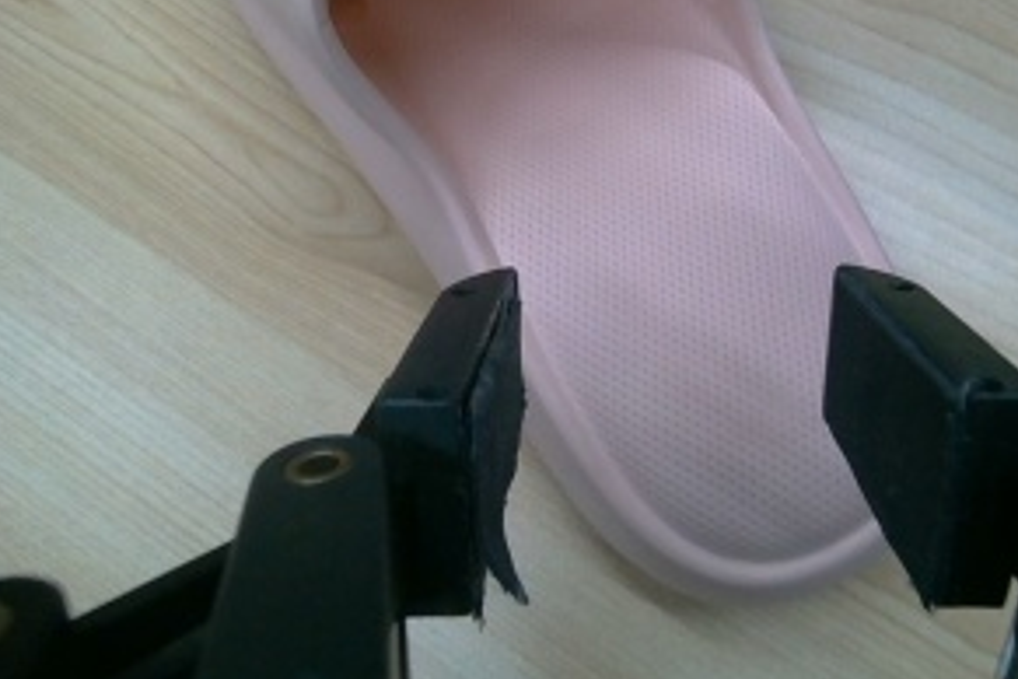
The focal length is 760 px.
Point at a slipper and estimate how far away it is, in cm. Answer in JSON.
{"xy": [495, 1], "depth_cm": 18.9}
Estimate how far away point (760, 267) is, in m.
0.158
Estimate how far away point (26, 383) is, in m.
0.184
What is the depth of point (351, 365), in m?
0.186
